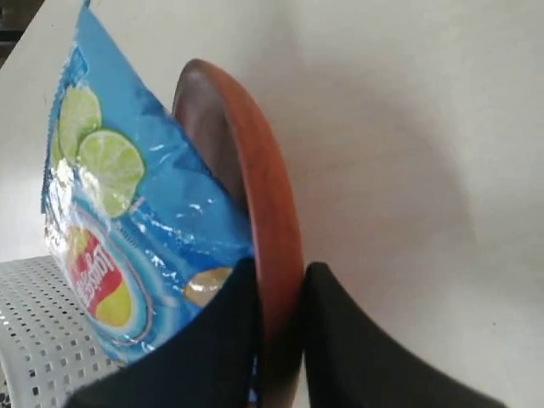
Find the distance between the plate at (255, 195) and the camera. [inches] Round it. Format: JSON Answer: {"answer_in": 4}
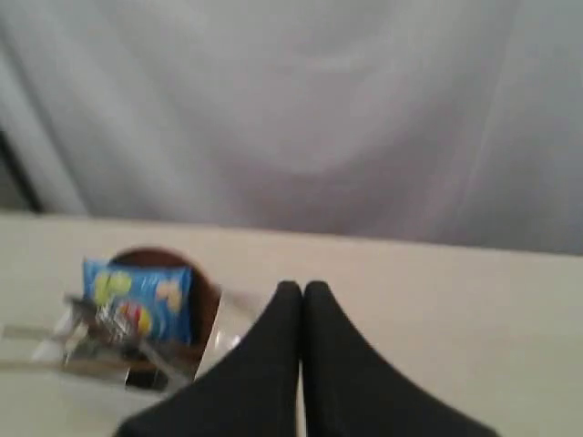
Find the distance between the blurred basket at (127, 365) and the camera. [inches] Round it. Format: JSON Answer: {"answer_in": 18}
